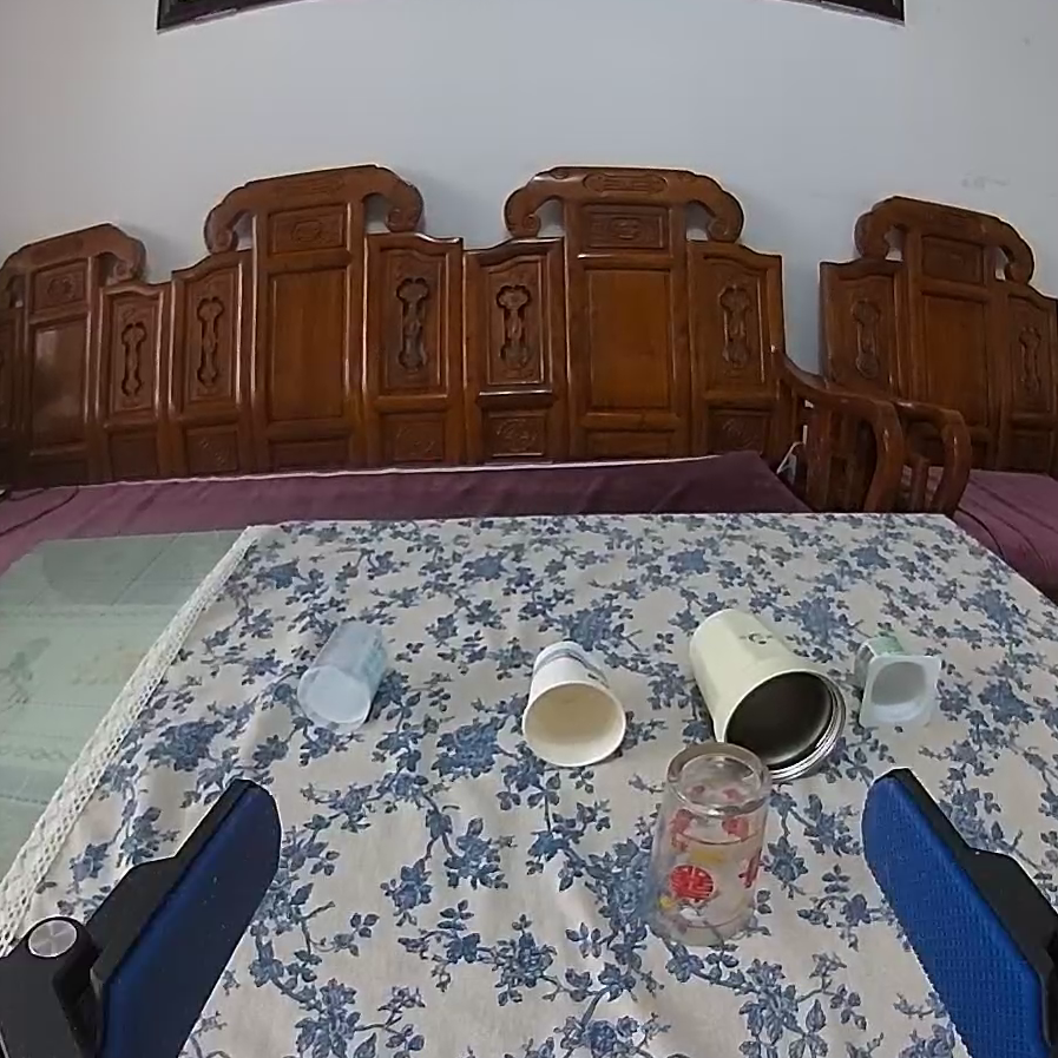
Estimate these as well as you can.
Between the blue-flowered tablecloth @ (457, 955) and the small white cup @ (895, 683), which is further from where the shot was taken? small white cup
Between the carved wooden sofa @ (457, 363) and the paper cup @ (572, 705), which is further from where the shot was taken? carved wooden sofa
10 cm wide hole, the pale blue cup @ (340, 674) pass or not Yes.
